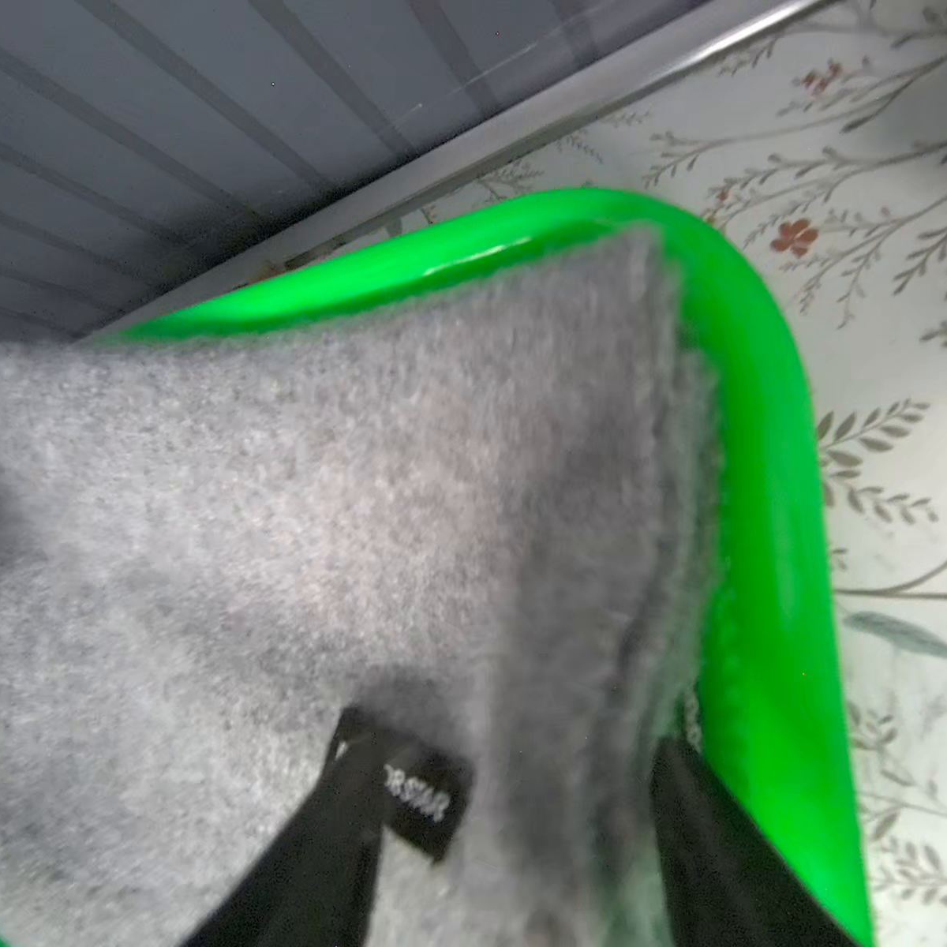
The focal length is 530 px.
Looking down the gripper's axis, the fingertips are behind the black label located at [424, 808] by 0.022 m.
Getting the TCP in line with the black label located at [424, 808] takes 0.027 m to the left and 0.045 m down.
